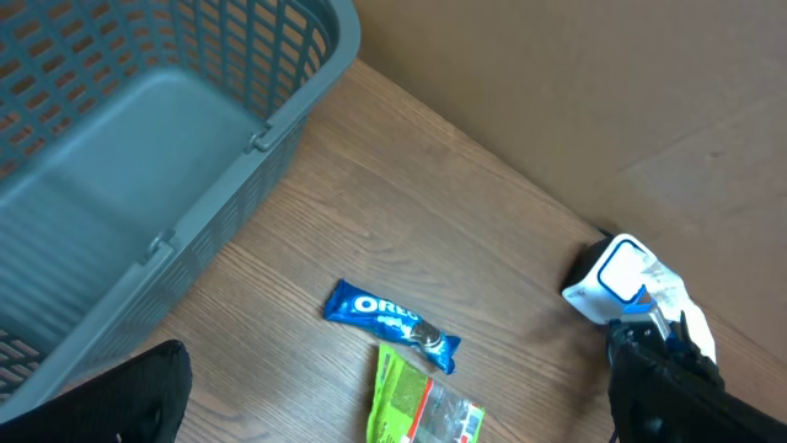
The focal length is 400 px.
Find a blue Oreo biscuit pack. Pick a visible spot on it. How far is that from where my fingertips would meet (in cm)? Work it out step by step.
Where the fingertips would meet: at (392, 365), depth ≈ 9.5 cm
Blue Oreo biscuit pack: at (357, 308), depth ≈ 51.6 cm
Forward = object depth - fingertip depth = 51.6 - 9.5 = 42.1 cm
Right of the fingertips ≈ -4.9 cm
Down from the fingertips ≈ 7.5 cm
Distance = √(forward² + right² + down²) = √(42.1² + (-4.9)² + 7.5²) = 43.0 cm
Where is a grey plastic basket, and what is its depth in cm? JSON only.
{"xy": [162, 90], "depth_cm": 54.8}
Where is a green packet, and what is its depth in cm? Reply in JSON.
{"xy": [422, 414], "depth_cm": 49.5}
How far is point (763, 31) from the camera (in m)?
0.386
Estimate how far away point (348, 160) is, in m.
0.615
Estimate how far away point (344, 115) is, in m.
0.638
